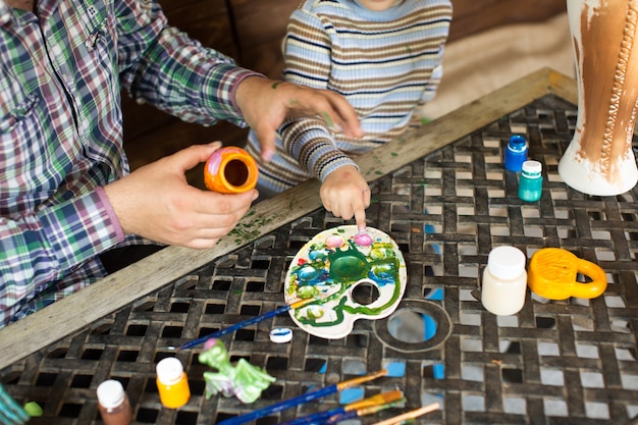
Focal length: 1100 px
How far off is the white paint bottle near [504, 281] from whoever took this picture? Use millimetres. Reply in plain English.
The camera sees the white paint bottle near [504, 281] at a depth of 1125 millimetres.
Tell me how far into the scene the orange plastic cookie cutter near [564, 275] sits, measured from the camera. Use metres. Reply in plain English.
The camera is separated from the orange plastic cookie cutter near [564, 275] by 1.169 metres.
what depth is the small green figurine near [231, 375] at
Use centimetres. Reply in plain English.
From the viewpoint of this photo, the small green figurine near [231, 375] is 107.5 centimetres away.
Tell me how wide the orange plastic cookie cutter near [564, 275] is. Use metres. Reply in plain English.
To grasp the orange plastic cookie cutter near [564, 275], the gripper must open about 0.052 metres.
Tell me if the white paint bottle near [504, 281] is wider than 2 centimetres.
Yep.
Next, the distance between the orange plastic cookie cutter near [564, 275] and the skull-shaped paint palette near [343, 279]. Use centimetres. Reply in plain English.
Measured in 3D, the distance from the orange plastic cookie cutter near [564, 275] to the skull-shaped paint palette near [343, 279] is 23.5 centimetres.
